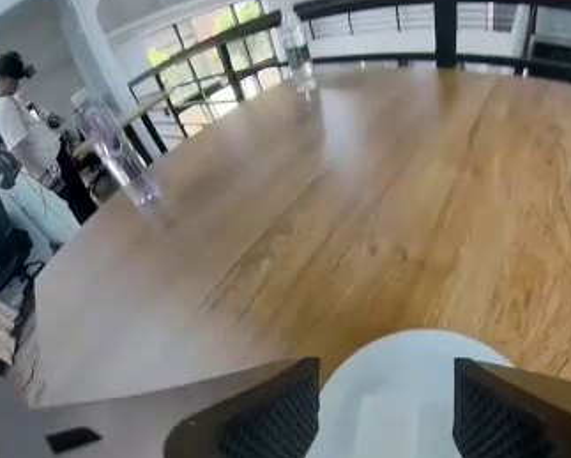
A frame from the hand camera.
Could you estimate how far the spot at pixel (278, 273) is from the camera (m)? Roughly is fine.

Approx. 0.27 m

Depth of the spot at pixel (303, 193) from the viewer (m)? Roughly is fine.

Approx. 0.35 m

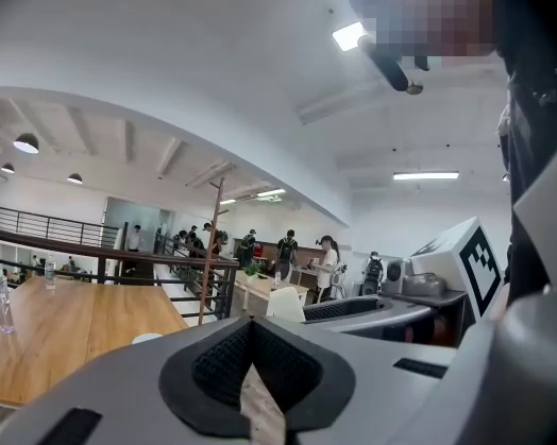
Could you estimate how far the spot at pixel (376, 245) is from the camera (m)? Roughly is fine.

Approx. 3.69 m

Depth of the spot at pixel (124, 207) from the viewer (m)? Roughly is fine.

Approx. 4.37 m

